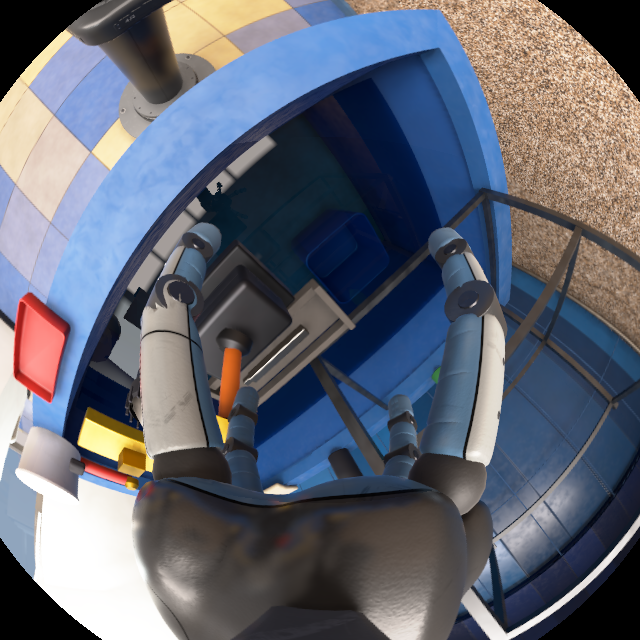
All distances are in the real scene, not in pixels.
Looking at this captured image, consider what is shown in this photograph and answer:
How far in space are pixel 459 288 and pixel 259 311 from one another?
0.644 feet

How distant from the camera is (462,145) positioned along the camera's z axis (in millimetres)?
378

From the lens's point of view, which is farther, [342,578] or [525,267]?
[525,267]

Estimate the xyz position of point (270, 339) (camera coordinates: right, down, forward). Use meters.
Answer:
(-0.055, 0.022, 0.255)

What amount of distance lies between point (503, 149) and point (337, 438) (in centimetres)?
164.1

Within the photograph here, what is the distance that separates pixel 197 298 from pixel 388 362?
3.018 ft

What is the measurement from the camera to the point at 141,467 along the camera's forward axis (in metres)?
0.320

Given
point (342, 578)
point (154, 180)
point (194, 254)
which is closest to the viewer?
point (342, 578)

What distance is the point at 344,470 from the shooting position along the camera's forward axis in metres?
0.721

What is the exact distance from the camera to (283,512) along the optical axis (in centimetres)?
2.6

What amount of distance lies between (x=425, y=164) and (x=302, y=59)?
0.543 metres

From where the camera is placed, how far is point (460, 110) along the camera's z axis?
29.3 centimetres

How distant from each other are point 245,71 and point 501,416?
1589 millimetres

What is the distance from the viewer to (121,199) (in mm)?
187

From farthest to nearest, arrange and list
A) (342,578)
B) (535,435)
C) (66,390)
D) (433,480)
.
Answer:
1. (535,435)
2. (66,390)
3. (433,480)
4. (342,578)

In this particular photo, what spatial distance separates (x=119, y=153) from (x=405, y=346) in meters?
1.569

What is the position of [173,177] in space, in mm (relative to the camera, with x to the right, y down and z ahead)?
(-178, -173, 207)

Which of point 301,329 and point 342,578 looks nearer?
point 342,578

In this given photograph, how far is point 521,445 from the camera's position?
2.552ft

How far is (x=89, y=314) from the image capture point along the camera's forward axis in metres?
0.231

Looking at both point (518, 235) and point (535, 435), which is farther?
point (518, 235)

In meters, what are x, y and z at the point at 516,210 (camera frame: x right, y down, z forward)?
(1.205, -0.672, 0.956)

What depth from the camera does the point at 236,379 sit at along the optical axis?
0.199m
